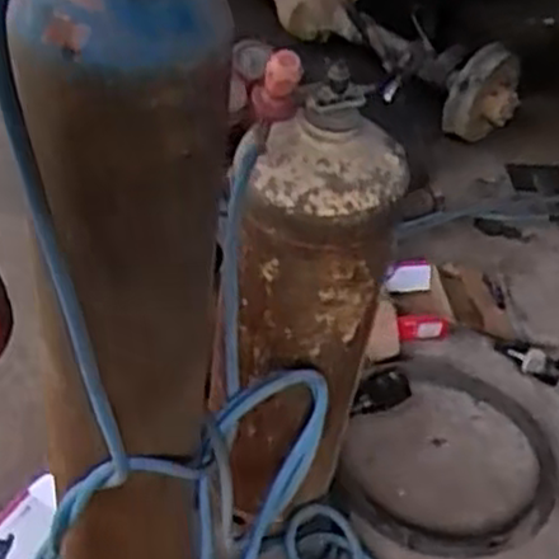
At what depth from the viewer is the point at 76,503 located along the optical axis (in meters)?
1.250

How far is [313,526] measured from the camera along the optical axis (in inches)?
67.54

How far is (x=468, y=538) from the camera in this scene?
1810mm

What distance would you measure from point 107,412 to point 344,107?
48.9cm

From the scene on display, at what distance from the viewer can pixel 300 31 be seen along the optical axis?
8.840 feet

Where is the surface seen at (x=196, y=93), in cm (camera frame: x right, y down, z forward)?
(-7.6, -16.9, 82.6)

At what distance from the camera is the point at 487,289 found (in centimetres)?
224.2

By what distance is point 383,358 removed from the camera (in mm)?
2039

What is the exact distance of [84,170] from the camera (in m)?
0.868

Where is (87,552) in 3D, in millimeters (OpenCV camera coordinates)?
(-289, 407, 1398)

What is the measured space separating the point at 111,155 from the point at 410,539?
118.7 cm

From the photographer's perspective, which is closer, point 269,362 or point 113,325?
point 113,325

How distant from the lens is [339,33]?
8.721 ft

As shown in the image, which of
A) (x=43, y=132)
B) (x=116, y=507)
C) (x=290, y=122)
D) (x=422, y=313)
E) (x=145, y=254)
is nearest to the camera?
(x=43, y=132)

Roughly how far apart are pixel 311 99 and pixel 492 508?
1.041 metres

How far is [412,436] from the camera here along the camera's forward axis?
1960 mm

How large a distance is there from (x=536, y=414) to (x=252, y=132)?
109.4 cm

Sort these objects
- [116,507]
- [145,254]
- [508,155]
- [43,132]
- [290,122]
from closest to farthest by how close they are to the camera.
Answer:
[43,132] < [145,254] < [290,122] < [116,507] < [508,155]

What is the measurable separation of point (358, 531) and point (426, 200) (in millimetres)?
959

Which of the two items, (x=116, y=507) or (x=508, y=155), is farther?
(x=508, y=155)

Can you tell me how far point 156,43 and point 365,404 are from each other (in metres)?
1.293

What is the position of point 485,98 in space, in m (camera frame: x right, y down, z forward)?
(0.542, -0.476, 2.411)

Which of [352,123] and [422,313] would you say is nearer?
[352,123]
